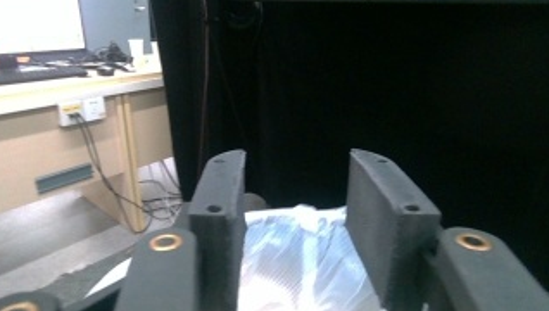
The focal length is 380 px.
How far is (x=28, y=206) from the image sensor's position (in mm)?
1924

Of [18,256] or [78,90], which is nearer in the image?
[78,90]

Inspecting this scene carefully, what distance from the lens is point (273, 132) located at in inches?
57.65

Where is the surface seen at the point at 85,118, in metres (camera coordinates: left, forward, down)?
(0.725, 1.405, -0.143)

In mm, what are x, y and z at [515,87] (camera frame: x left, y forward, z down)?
(-556, 887, -158)

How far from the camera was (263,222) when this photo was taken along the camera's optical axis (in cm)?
26.9

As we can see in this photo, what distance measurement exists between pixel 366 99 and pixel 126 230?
1.28 meters

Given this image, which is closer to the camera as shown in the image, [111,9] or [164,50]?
[164,50]

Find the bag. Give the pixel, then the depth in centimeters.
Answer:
[308,298], 27.9 centimeters

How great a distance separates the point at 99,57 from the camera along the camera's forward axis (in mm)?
1706

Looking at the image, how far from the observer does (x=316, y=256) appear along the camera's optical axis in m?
0.27

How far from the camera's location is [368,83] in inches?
44.62

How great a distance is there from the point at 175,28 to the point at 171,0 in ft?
0.29

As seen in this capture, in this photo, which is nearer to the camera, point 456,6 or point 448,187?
point 456,6

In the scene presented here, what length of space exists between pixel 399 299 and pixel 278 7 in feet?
4.29

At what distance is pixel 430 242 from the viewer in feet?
0.28

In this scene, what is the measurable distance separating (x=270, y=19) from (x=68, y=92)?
0.78m

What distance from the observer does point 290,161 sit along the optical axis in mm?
1443
